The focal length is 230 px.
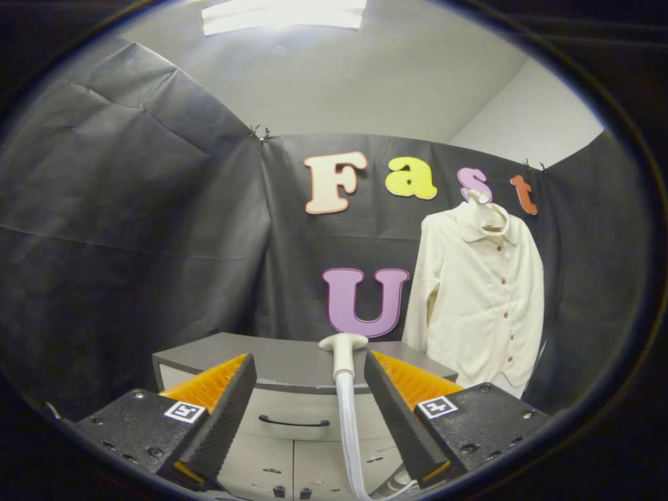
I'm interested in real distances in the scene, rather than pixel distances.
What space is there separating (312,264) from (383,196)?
43.4 cm

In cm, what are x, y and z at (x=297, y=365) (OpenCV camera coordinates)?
(-6.2, 23.6, 35.6)

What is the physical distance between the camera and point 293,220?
880 millimetres

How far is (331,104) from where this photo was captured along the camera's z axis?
1.81 m

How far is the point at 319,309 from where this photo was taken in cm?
84.2

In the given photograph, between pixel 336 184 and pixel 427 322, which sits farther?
pixel 336 184

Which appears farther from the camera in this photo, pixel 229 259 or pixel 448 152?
pixel 448 152

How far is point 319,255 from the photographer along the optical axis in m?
0.85

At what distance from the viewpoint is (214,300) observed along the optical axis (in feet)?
1.85

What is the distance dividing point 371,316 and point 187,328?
2.040 ft

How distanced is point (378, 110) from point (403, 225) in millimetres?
1871

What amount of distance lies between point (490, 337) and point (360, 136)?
1.10 meters

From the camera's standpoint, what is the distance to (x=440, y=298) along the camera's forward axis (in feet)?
1.51

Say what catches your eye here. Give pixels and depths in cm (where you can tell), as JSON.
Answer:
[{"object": "cream button-up shirt", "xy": [479, 299], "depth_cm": 45.6}, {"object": "ceiling light", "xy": [283, 14]}, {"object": "grey cabinet", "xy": [291, 363], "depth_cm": 36.5}]

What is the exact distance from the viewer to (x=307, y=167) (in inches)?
37.07

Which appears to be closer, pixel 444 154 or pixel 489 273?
pixel 489 273

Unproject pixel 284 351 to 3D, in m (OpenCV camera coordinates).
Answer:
(-0.102, 0.251, 0.439)

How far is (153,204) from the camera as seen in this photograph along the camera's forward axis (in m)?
0.40
